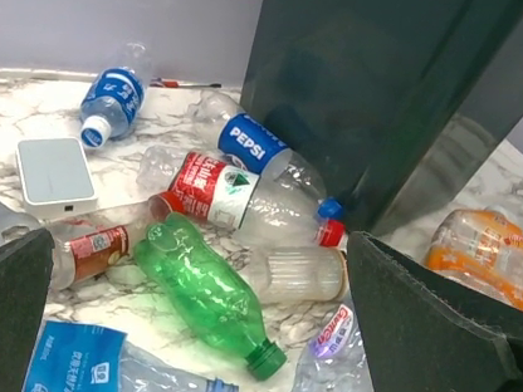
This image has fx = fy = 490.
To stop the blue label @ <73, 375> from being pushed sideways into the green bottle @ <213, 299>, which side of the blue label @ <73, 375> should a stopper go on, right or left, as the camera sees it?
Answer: right
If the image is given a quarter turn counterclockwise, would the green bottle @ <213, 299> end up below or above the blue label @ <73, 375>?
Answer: above
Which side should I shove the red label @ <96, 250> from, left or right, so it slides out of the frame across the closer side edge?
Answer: right
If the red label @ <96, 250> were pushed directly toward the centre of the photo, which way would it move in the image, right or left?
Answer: right
